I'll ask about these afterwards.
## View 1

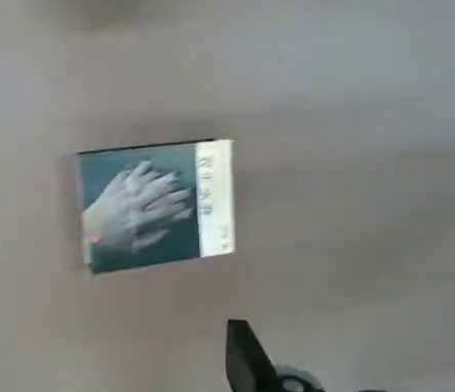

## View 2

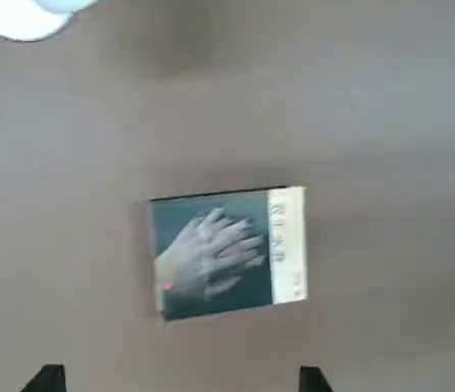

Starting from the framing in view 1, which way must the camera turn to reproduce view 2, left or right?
left

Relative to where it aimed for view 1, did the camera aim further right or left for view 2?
left

